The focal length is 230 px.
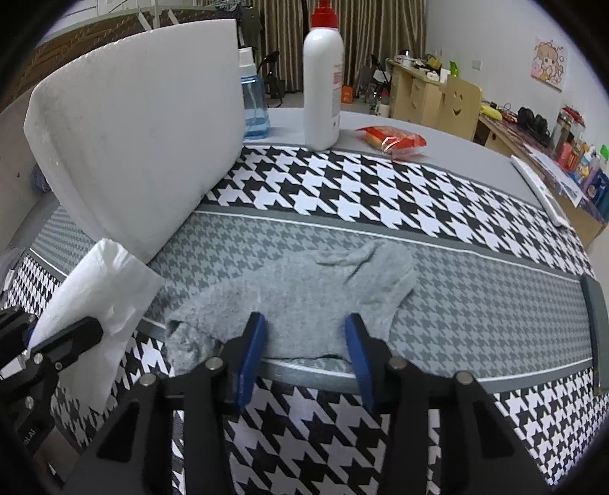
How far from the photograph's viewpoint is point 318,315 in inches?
5.14

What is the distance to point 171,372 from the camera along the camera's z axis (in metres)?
0.110

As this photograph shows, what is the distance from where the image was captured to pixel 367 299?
0.445 feet

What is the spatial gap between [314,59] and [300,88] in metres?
3.684

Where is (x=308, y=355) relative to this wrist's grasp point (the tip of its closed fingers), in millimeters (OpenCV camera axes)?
(0, 15, -10)

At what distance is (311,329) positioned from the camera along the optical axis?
0.414 feet

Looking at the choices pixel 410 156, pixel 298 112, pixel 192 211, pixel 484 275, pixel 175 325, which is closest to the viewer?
pixel 175 325

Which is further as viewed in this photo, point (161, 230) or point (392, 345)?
point (161, 230)

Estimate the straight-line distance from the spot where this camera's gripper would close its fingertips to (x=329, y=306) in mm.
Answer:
16

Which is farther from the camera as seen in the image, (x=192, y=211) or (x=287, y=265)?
(x=192, y=211)

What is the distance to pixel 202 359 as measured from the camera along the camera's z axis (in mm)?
100

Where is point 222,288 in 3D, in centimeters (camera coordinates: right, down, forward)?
(-4.9, 1.7, 13.1)

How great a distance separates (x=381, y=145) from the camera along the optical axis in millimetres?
242

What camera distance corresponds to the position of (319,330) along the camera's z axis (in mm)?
126

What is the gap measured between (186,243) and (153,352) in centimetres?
8.8

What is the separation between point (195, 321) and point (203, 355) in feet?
0.062

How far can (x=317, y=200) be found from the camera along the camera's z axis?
0.195 meters

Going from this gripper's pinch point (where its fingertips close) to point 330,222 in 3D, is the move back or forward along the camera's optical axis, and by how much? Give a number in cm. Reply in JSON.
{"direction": "forward", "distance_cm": 5.0}

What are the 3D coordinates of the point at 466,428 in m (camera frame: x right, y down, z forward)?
(0.047, 0.049, 0.041)

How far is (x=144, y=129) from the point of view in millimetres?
107

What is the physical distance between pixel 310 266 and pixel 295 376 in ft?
0.219

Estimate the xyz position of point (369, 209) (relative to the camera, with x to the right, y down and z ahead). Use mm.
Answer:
(54, -42, 189)

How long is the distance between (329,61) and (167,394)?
26.9cm

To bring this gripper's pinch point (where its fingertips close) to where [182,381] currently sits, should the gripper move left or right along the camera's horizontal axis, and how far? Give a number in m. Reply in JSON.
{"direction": "left", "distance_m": 0.046}

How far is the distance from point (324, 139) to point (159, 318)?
0.236 meters

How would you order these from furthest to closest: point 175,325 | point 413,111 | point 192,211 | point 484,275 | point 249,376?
1. point 413,111
2. point 192,211
3. point 484,275
4. point 175,325
5. point 249,376
